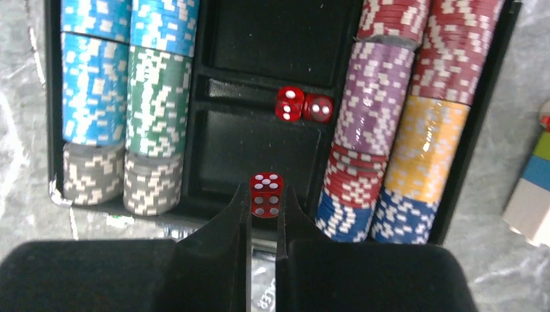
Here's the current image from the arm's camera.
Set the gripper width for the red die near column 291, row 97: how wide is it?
0.7 inches
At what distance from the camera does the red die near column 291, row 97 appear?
7.7 inches
